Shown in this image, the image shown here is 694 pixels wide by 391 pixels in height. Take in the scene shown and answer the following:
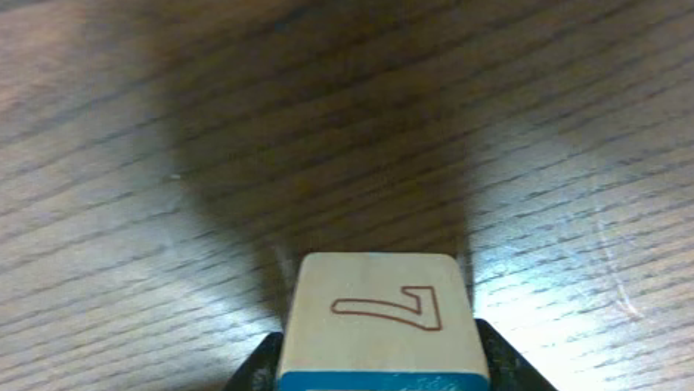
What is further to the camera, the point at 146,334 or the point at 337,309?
the point at 146,334

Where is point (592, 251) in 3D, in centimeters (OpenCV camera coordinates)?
(4.8, 1.1, 9.2)

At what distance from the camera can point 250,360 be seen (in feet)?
0.26

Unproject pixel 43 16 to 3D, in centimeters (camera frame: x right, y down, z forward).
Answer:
(-4.8, -2.8, 7.7)

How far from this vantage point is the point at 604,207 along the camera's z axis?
87mm

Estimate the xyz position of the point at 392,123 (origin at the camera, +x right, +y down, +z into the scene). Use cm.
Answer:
(0.8, -1.2, 8.2)

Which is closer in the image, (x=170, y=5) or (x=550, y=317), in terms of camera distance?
(x=170, y=5)

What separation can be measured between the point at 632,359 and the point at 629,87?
62 millimetres

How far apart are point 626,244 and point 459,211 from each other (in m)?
0.03

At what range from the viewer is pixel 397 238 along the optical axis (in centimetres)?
9.2

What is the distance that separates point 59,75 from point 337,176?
1.95 inches

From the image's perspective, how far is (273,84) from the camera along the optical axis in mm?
80

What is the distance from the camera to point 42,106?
84 millimetres

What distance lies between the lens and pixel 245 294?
99 millimetres

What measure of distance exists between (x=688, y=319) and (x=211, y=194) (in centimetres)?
10.1

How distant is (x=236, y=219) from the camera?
92mm

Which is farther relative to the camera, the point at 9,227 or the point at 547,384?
the point at 9,227

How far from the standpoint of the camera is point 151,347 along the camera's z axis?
106 millimetres

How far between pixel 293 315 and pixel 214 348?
0.111ft

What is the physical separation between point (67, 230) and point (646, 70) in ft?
0.36

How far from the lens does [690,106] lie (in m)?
0.08
